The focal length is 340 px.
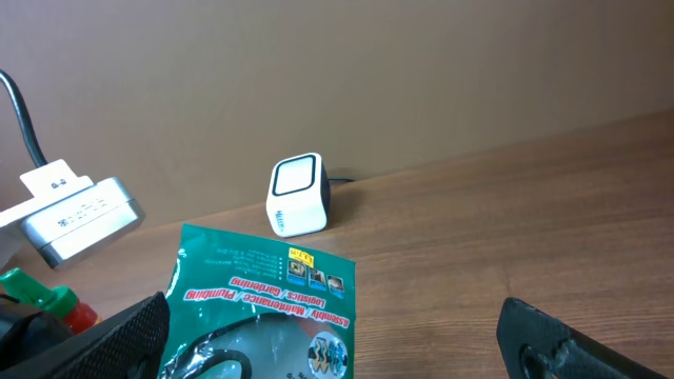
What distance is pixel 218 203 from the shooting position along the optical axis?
2.334 feet

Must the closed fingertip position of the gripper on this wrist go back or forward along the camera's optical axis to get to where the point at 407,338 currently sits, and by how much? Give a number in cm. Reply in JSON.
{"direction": "forward", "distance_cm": 20.8}

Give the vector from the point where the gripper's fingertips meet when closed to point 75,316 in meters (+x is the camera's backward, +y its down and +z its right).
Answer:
(-0.152, 0.058, -0.188)

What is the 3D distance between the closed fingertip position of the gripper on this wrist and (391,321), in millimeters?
254

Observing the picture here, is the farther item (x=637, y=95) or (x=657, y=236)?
(x=637, y=95)

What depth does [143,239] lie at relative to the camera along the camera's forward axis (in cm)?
71.5

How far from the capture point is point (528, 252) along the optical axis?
0.349 m

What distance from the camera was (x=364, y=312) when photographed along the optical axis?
346 millimetres

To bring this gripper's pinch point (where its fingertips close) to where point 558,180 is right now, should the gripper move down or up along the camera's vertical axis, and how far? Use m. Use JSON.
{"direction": "up", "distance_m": 0.045}

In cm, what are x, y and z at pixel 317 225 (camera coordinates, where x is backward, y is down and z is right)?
(-51.4, 5.6, -2.4)

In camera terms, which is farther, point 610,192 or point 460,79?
point 460,79

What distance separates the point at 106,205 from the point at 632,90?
0.673 meters

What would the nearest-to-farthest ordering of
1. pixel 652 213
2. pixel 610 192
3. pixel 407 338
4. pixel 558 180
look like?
pixel 407 338 → pixel 652 213 → pixel 610 192 → pixel 558 180

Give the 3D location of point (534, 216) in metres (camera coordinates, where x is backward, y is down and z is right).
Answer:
(-0.394, 0.032, 0.233)

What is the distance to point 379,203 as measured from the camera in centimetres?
53.7

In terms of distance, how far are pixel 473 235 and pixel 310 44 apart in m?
0.375

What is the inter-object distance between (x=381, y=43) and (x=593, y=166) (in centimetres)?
34.0

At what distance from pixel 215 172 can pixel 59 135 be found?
1.088 ft

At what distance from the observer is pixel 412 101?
0.560 meters

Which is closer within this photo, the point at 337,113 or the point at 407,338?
the point at 407,338

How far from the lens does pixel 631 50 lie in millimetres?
484

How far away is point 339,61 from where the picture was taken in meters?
0.547

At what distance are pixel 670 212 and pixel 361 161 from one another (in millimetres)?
410

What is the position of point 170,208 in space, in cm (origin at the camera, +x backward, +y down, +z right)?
(-73.5, 4.4, -35.3)

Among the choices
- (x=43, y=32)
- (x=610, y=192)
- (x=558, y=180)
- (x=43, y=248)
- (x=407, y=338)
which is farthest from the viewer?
(x=43, y=32)

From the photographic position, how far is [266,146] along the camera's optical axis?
636 millimetres

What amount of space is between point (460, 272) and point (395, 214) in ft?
0.506
